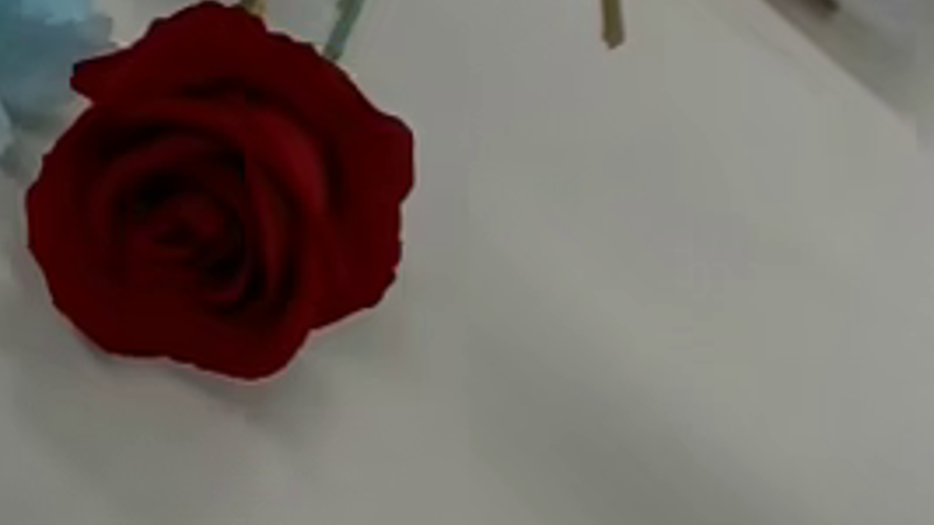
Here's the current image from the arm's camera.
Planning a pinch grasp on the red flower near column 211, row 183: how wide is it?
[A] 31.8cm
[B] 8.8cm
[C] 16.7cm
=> B
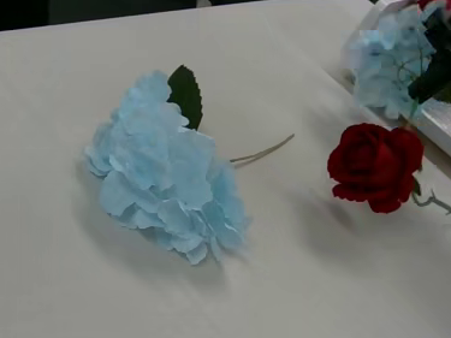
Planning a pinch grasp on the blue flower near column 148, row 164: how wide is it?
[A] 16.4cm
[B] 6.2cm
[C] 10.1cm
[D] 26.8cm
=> C
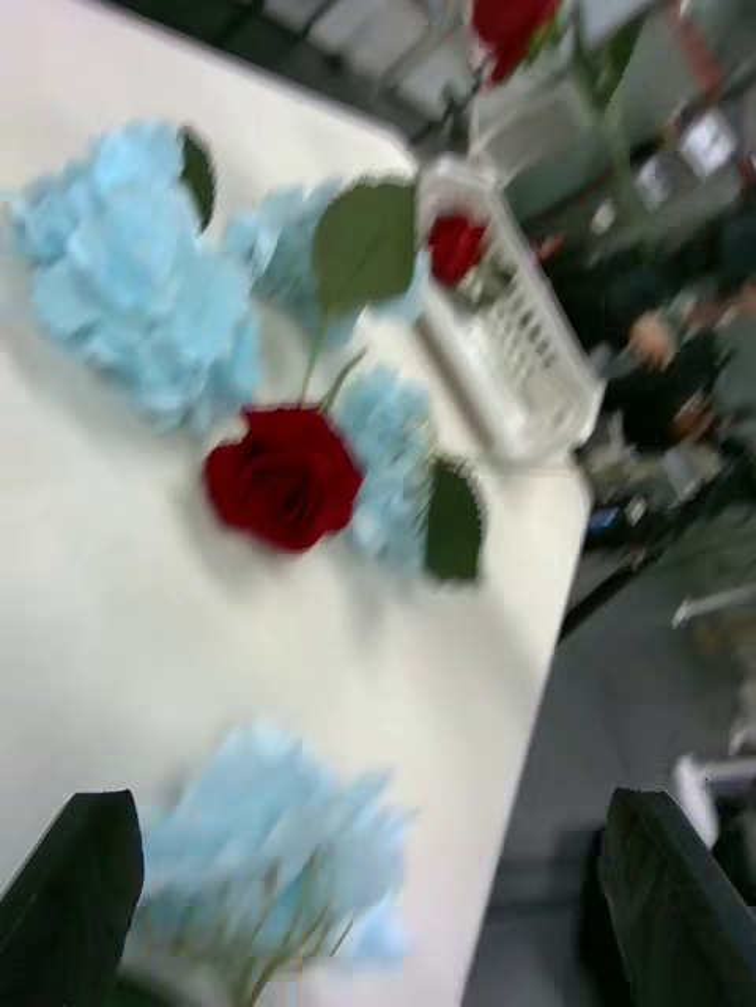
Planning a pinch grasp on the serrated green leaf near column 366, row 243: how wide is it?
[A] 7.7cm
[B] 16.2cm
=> A
